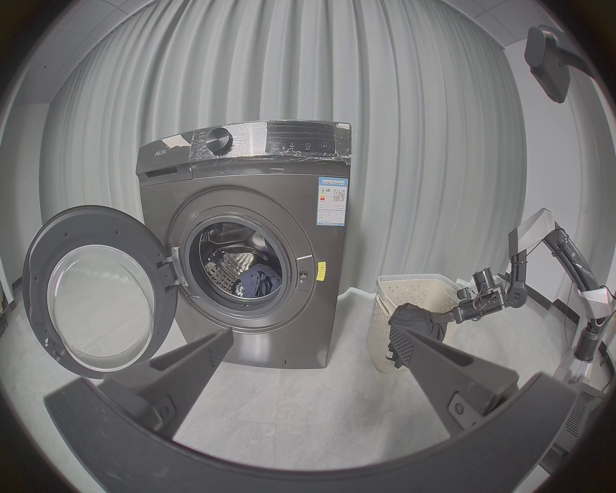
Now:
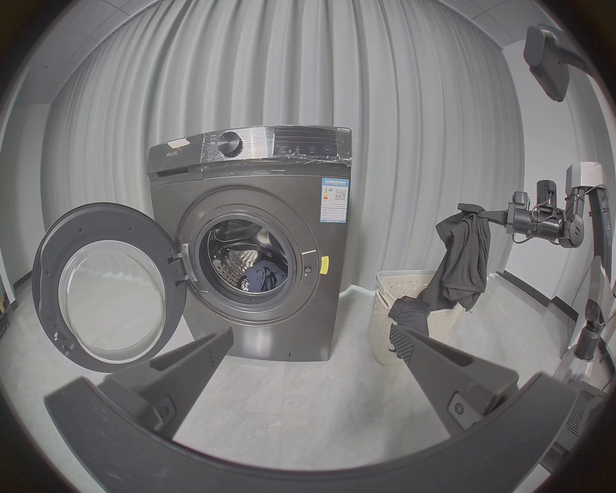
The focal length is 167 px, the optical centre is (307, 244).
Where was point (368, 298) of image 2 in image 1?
[367, 302]
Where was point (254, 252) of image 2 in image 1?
[250, 255]
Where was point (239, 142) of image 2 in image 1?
[229, 139]
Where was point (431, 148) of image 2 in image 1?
[432, 148]
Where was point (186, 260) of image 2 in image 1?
[176, 264]
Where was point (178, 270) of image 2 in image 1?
[167, 275]
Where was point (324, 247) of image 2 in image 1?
[321, 251]
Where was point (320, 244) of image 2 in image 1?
[316, 248]
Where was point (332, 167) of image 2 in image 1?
[330, 165]
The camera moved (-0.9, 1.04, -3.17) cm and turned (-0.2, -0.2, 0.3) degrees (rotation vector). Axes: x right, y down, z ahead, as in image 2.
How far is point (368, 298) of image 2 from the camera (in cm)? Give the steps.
Match in image 1: (367, 302)
Lens distortion: small
Corrected for the turn = (367, 302) rotated by (0.2, 0.2, -0.3) degrees = (368, 301)
Shift in y = 301 − 298 = 3 px, too small to triangulate
Estimated depth ≈ 107.0 cm
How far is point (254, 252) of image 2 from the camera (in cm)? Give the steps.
Match in image 1: (250, 255)
Lens distortion: small
Corrected for the turn = (250, 255) rotated by (0.2, 0.2, -0.3) degrees = (251, 255)
Shift in x = 251 − 254 = -3 px, too small to triangulate
Estimated depth ≈ 77.3 cm
